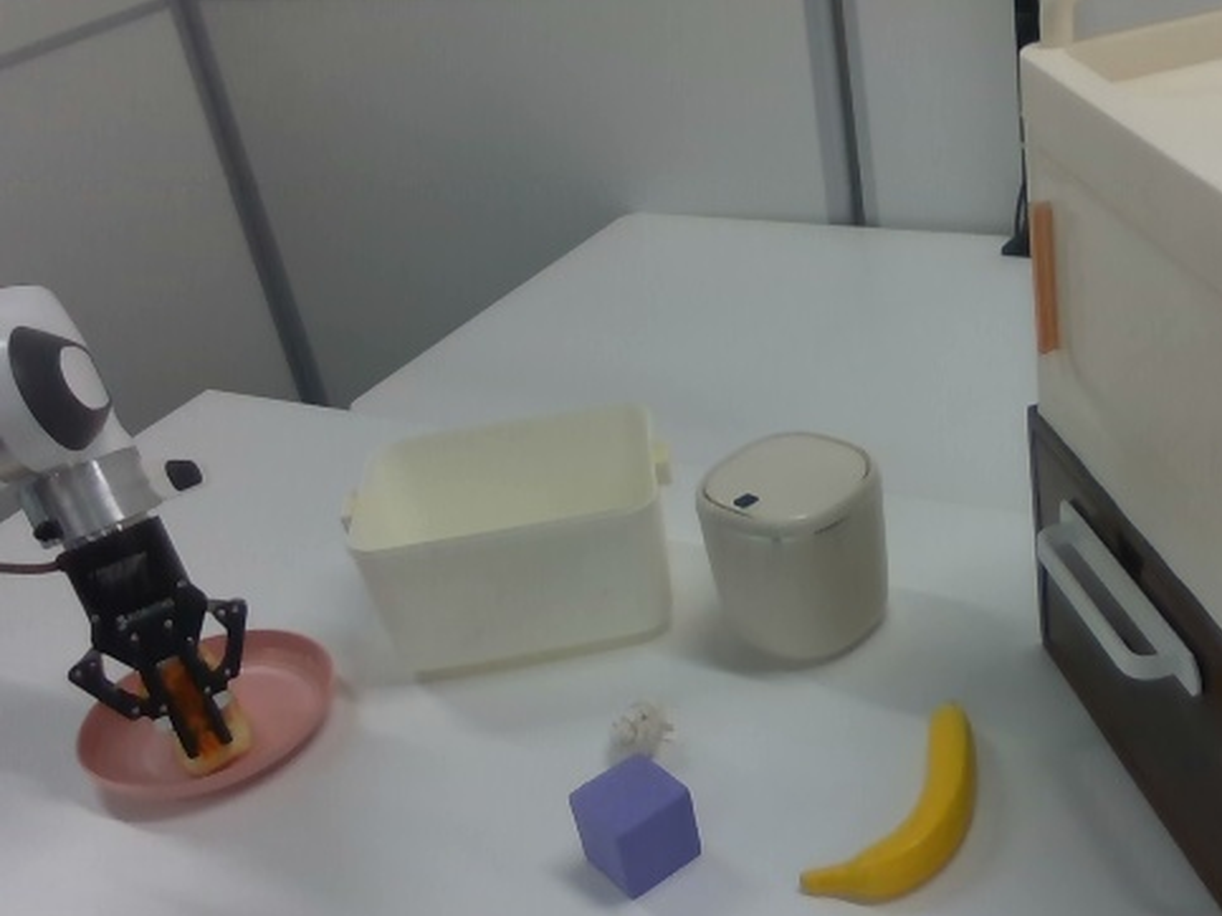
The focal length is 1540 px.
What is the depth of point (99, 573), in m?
1.105
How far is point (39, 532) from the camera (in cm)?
108.7
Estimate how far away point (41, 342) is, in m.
1.012
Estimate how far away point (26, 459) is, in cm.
101.1
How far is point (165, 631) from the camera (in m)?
1.138
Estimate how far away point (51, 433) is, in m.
1.006
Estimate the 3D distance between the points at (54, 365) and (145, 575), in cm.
17.6
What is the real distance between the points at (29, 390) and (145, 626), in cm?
21.8
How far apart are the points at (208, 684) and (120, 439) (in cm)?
19.2
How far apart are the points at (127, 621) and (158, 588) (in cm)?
4.0
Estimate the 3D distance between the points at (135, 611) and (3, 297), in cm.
23.9
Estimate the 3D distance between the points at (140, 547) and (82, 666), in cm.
10.1
